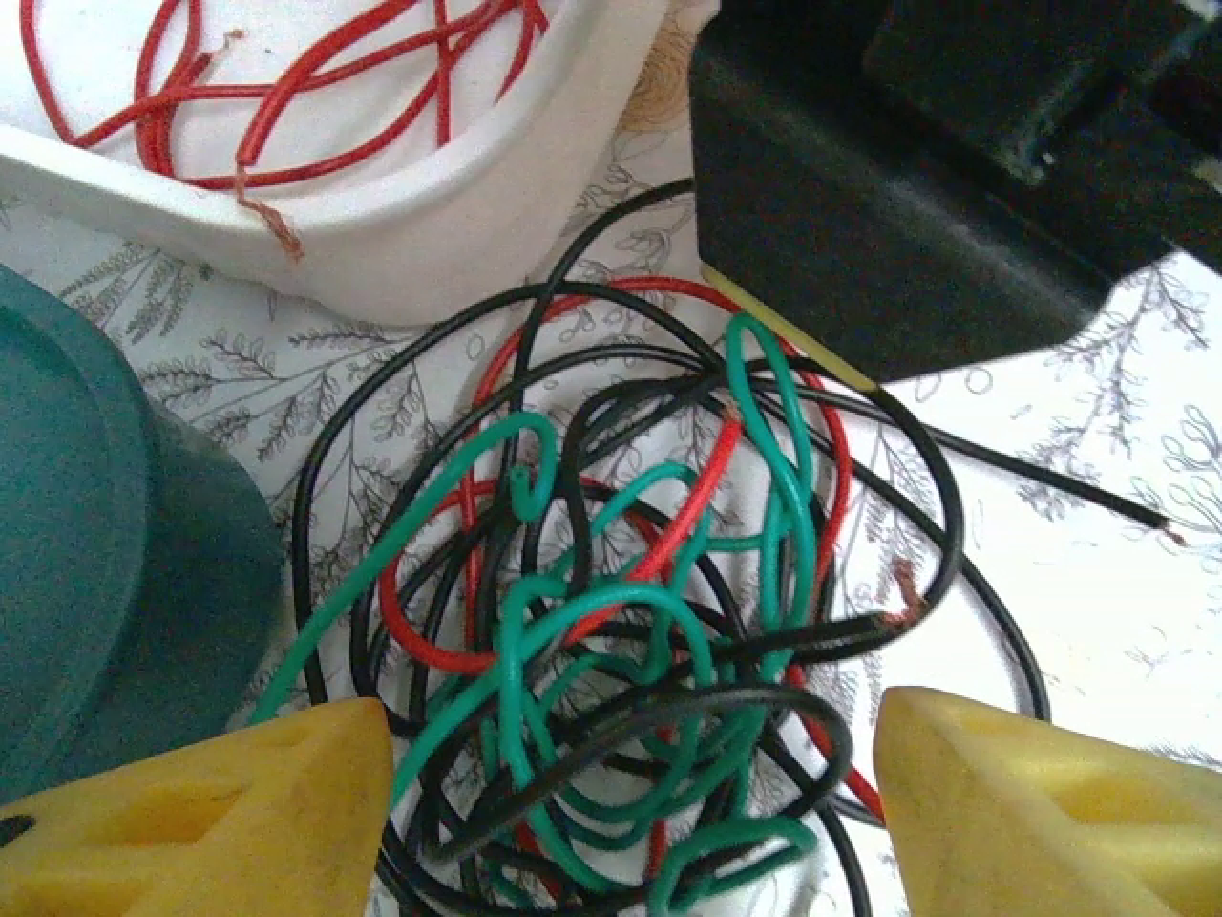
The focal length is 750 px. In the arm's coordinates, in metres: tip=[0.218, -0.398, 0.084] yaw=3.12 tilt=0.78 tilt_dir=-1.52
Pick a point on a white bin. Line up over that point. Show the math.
White bin: at (440, 211)
Where the gripper would land: (640, 729)
Error right in the picture ≈ -0.032 m
Error up in the picture ≈ 0.082 m
Picture right, in the arm's axes = (cos(yaw), sin(yaw)) = (cos(3.12), sin(3.12)) = (-1.000, 0.022)
Picture up, in the arm's axes = (-sin(yaw), cos(yaw)) = (-0.022, -1.000)
Move = error right * picture right + error up * picture up = -0.032 * (-1.000, 0.022) + 0.082 * (-0.022, -1.000) = (0.030, -0.083) m
Target = tip + move = (0.218, -0.398) + (0.030, -0.083) = (0.248, -0.481) m
Distance to move = sqrt(0.030^2 + (-0.083)^2) = 0.088 m
Lined up to begin with (within 0.02 m)? 0.088 >= 0.02, so no
